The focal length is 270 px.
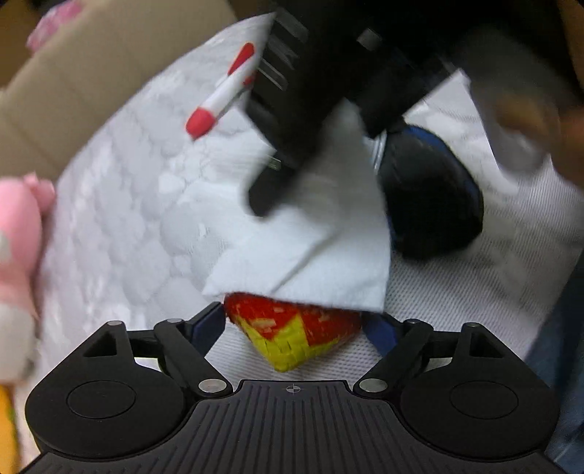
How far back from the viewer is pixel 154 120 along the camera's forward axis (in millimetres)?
400

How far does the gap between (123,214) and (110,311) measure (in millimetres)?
130

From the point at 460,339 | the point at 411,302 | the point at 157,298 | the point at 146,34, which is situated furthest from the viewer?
the point at 146,34

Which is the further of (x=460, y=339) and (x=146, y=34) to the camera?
(x=146, y=34)

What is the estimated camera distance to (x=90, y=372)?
53mm

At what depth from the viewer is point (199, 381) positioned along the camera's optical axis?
6.2 cm

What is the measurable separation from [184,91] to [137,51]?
1.144 feet

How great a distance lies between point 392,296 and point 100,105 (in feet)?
2.620

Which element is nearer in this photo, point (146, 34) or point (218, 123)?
point (218, 123)

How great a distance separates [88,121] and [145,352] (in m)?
0.758

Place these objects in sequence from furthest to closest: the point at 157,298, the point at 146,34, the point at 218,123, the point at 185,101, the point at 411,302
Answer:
the point at 146,34
the point at 185,101
the point at 218,123
the point at 157,298
the point at 411,302

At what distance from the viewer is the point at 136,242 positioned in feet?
0.852

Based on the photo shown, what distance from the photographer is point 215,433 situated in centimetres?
4.5

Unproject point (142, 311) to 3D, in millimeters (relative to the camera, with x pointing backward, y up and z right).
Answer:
(-215, -65, -145)

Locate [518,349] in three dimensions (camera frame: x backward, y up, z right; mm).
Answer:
(-109, -62, 124)

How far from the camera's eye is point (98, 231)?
30.1 cm

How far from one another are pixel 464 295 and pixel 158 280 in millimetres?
244

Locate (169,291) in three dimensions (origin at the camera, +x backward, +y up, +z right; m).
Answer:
(-0.217, -0.044, -0.114)

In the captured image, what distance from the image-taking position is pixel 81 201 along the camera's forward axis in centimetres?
36.8

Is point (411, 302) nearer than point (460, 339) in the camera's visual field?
No

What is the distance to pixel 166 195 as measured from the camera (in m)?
0.278

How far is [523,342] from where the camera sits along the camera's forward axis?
110 millimetres

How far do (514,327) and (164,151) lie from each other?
0.415 metres
